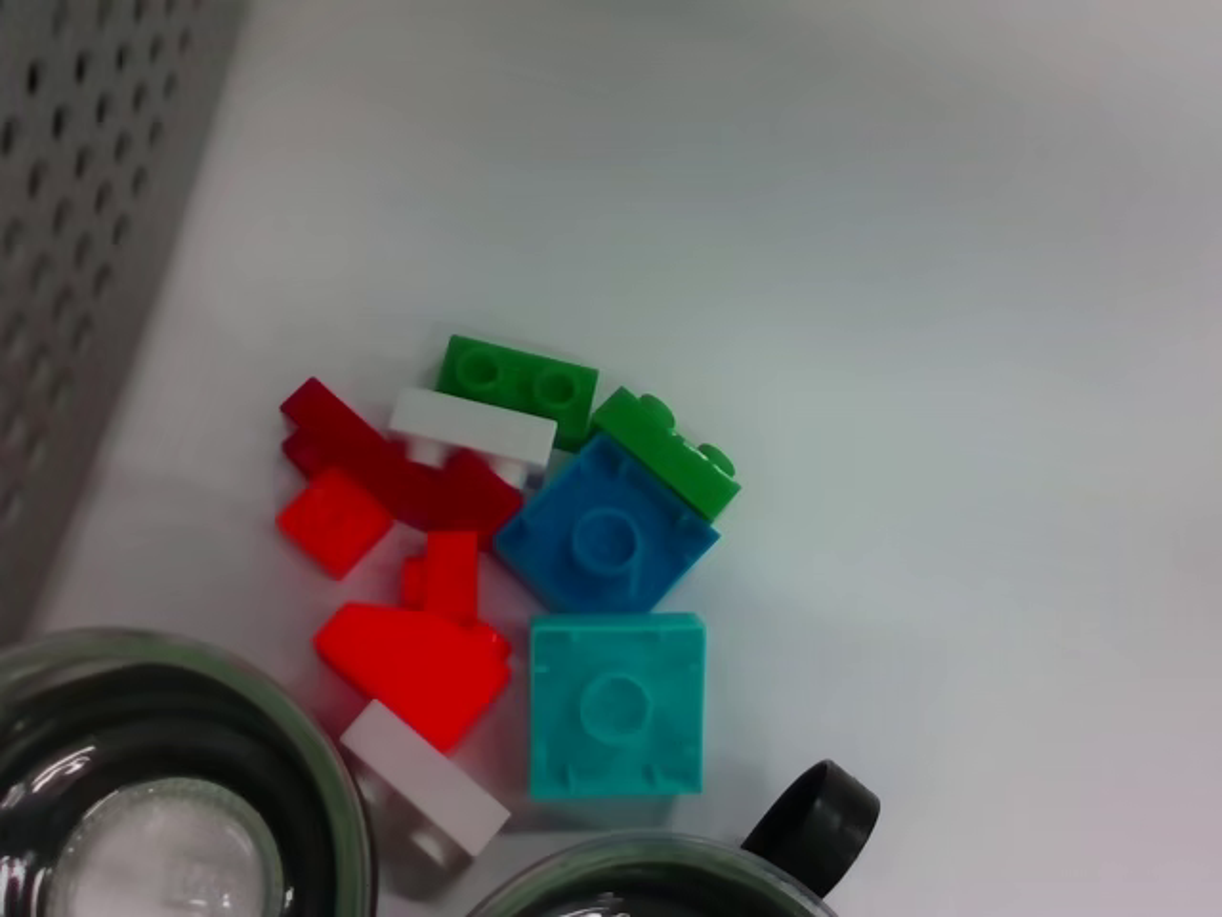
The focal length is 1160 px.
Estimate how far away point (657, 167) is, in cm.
26.4
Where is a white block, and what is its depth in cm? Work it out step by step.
Pixel: (417, 772)
Edges: (358, 719), (492, 836)
Span in pixels = sqrt((492 - 358)^2 + (836 - 719)^2) = 178 px
True span: about 3.1 cm
Depth = focal length * true span / span in pixels = 1160 * 3.1 / 178 = 20.2 cm
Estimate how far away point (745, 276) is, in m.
0.26
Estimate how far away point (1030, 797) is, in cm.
22.7
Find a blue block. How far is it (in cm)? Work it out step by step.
Pixel: (604, 543)
Edges: (544, 601), (662, 483)
Span in pixels = sqrt((662 - 544)^2 + (601 - 483)^2) = 167 px
True span: about 3.3 cm
Depth = focal length * true span / span in pixels = 1160 * 3.3 / 167 = 22.9 cm
